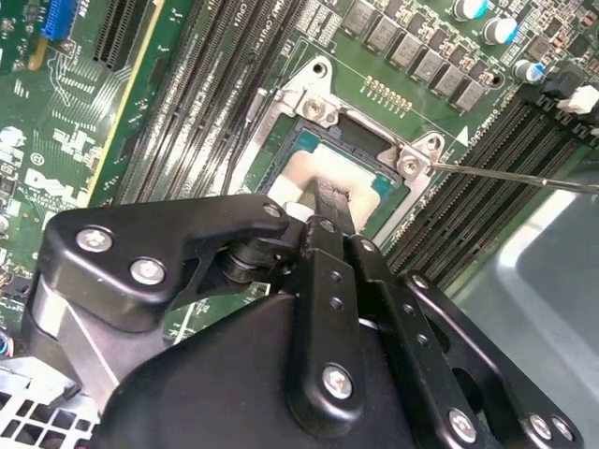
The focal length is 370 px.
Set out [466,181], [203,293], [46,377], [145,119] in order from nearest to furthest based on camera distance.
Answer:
[203,293], [145,119], [466,181], [46,377]

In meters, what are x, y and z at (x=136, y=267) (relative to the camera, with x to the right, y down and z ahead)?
(-0.030, 0.008, 0.069)

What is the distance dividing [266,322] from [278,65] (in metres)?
0.101

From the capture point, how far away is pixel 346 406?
59 mm

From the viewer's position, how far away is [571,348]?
0.445 ft

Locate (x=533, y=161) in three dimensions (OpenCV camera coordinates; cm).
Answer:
(10.2, -2.7, 15.9)

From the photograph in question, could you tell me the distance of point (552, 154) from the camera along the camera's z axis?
0.158 metres

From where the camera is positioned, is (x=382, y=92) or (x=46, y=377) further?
(x=46, y=377)

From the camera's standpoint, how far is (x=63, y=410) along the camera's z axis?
23.6 centimetres

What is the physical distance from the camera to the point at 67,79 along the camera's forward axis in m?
0.139

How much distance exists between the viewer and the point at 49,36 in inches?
4.85

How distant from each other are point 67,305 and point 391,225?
13.6cm

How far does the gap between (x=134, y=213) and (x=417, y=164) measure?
112 mm

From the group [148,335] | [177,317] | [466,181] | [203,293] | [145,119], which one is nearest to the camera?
[148,335]

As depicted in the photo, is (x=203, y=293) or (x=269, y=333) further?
(x=203, y=293)

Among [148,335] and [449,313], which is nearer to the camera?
[148,335]

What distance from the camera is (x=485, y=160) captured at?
0.160m

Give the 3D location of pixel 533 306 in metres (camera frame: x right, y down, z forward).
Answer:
(0.100, 0.036, 0.156)

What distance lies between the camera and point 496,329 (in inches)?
6.52

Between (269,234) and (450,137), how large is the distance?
0.095m

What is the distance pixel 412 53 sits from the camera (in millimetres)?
133

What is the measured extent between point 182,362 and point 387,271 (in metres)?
0.076

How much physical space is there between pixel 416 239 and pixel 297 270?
9.4 centimetres
